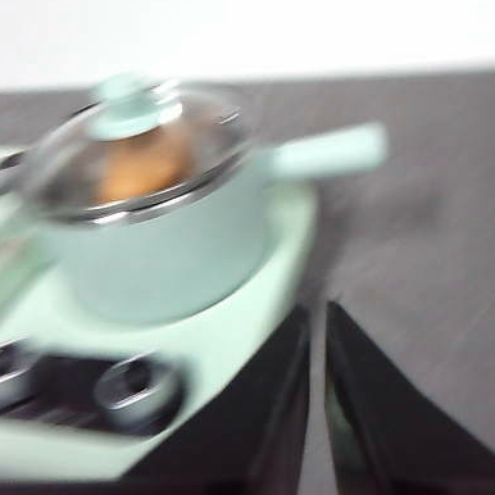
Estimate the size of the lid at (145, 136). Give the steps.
True size: about 14.9 cm
Edge pixels: (21, 179), (244, 103)
Apparent size = sqrt((244 - 21)^2 + (179 - 103)^2) = 236 px
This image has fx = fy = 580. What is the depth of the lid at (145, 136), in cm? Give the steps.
Distance = focal length * true size / apparent size = 580 * 14.9 / 236 = 36.6 cm
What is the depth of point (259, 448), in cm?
7.2
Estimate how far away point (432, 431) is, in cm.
7.5
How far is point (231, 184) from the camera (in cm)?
34.8
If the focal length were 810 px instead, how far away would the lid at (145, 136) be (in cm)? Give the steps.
Distance = focal length * true size / apparent size = 810 * 14.9 / 236 = 51.1 cm
